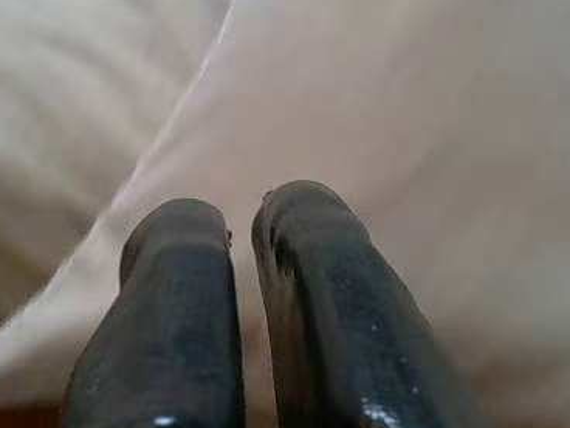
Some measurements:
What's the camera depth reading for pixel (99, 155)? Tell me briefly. It's 194 millimeters away.
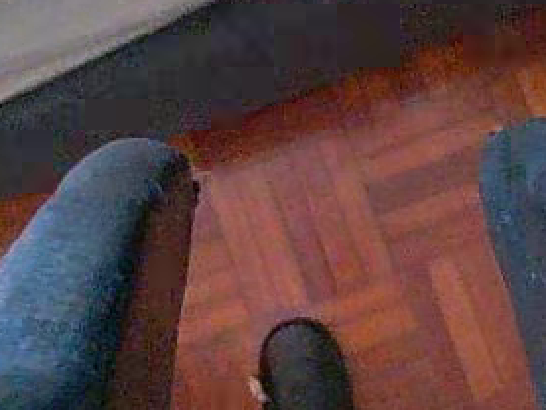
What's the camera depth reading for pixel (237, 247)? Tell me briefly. It's 693 millimeters away.
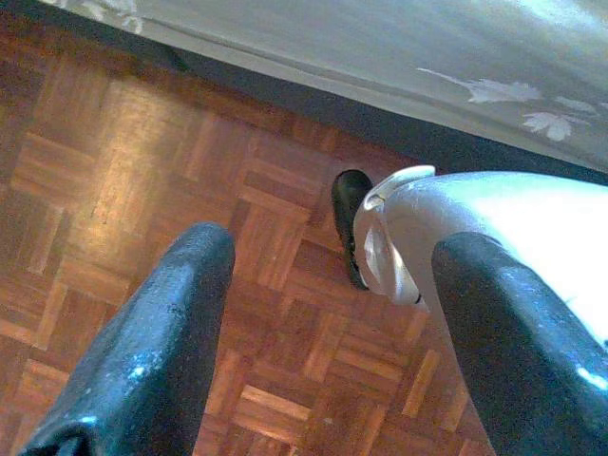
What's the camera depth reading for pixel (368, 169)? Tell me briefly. It's 659 millimeters away.
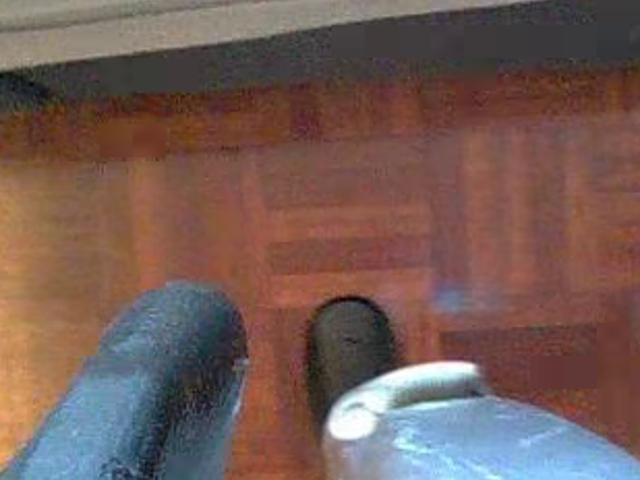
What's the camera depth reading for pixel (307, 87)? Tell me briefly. It's 650 millimeters away.
